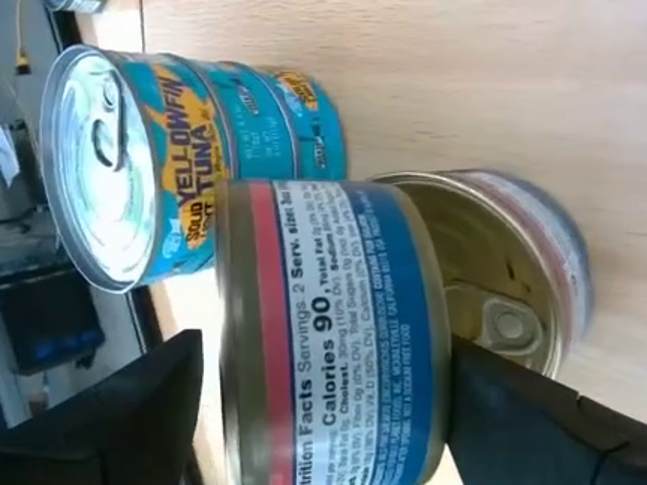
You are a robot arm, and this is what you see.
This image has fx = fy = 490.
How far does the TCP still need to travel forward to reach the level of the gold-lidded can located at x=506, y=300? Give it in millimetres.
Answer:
~21 millimetres
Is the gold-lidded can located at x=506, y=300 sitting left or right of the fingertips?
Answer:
right
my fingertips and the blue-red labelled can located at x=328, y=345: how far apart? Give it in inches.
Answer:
~0.9 inches
